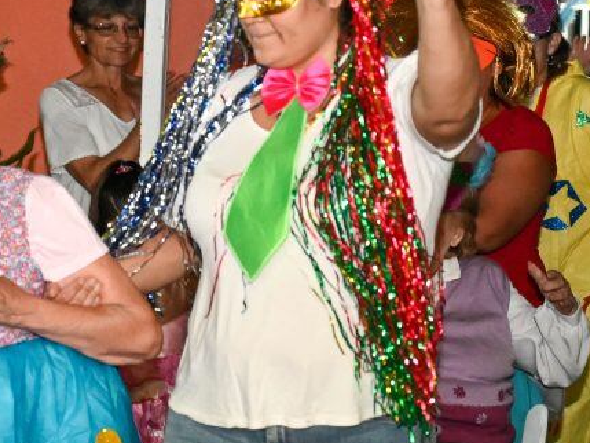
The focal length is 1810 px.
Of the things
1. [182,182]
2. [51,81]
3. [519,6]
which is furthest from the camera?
[51,81]

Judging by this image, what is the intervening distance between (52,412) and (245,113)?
3.11 ft

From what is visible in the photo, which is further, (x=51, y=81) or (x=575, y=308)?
(x=51, y=81)

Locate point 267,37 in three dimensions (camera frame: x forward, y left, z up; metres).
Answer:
(3.49, 0.05, 0.35)

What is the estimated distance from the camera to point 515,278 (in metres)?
5.49

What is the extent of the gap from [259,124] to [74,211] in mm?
781

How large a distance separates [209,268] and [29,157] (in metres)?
3.82

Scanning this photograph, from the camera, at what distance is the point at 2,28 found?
7.34 metres

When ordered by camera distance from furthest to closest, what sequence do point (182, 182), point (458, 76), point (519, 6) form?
point (519, 6)
point (182, 182)
point (458, 76)

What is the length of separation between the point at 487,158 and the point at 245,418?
6.25ft

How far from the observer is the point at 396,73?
3.45 metres

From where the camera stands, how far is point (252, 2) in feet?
11.4

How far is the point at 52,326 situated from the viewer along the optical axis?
4.05 meters

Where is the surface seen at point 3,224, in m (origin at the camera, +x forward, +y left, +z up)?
(4.18, 0.68, -0.01)

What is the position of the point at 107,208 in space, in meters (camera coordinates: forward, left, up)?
(5.53, 0.57, 0.04)

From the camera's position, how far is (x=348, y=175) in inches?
134

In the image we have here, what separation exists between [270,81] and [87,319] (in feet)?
2.87

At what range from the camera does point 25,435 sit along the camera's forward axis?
414 centimetres

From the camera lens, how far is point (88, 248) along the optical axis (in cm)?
416

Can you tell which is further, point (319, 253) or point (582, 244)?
point (582, 244)

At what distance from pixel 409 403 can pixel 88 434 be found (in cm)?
100

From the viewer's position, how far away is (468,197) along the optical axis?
17.1 ft

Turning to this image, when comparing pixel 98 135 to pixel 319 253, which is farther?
pixel 98 135
